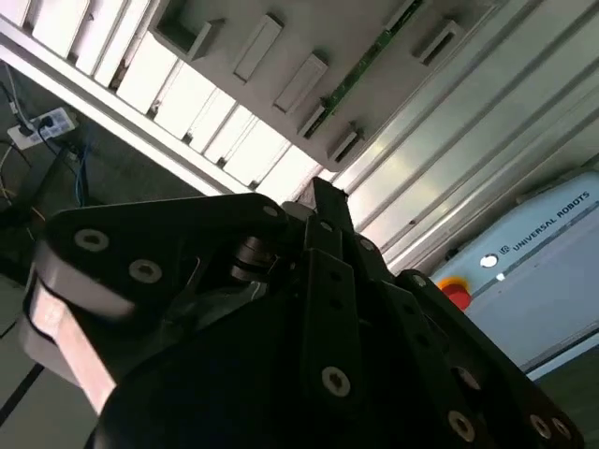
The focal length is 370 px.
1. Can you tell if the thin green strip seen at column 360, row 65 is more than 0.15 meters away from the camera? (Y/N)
Y.
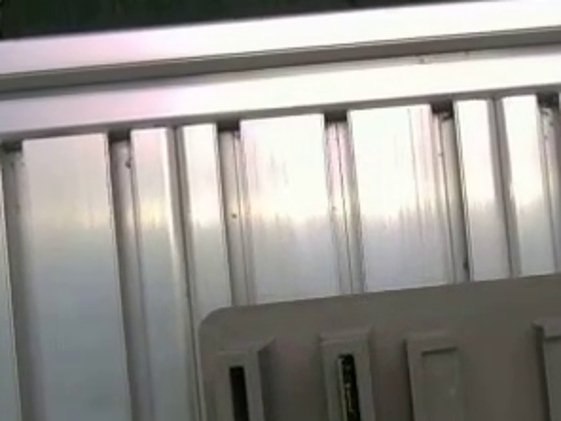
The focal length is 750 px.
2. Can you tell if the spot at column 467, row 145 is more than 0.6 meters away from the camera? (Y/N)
N.
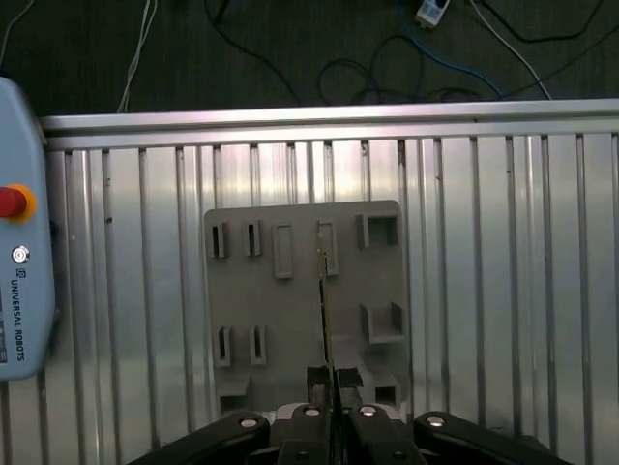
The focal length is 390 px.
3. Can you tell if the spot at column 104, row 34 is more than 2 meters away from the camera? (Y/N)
N.
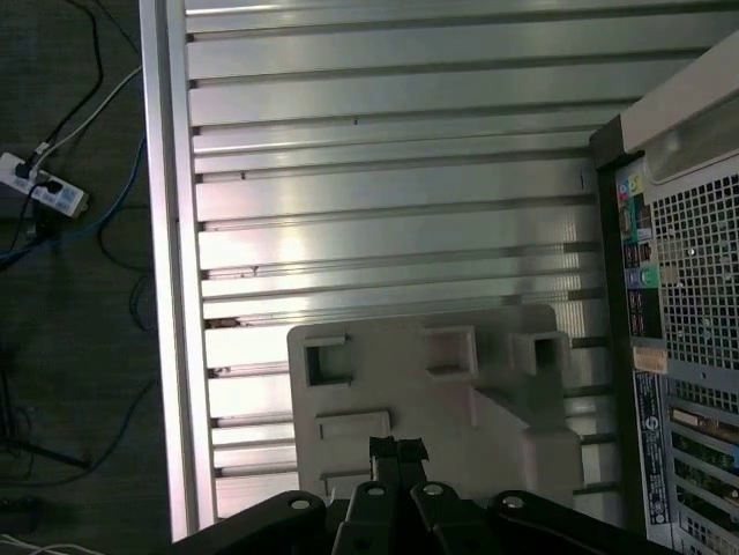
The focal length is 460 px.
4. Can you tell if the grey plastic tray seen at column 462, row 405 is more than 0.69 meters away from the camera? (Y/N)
N.
